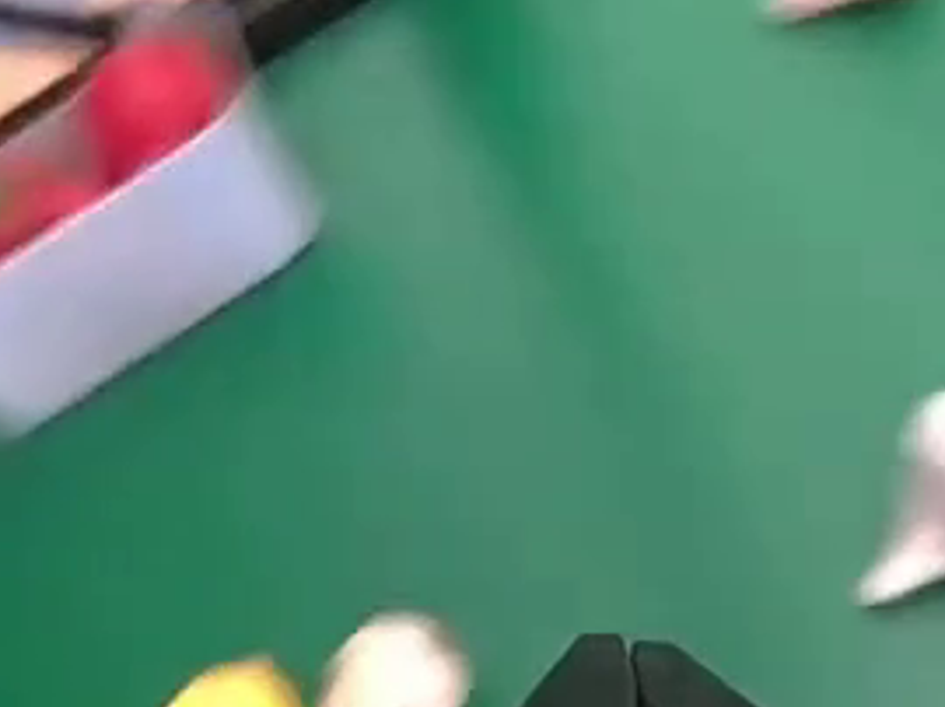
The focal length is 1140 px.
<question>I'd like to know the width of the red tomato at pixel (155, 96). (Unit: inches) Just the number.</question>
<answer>2.4</answer>
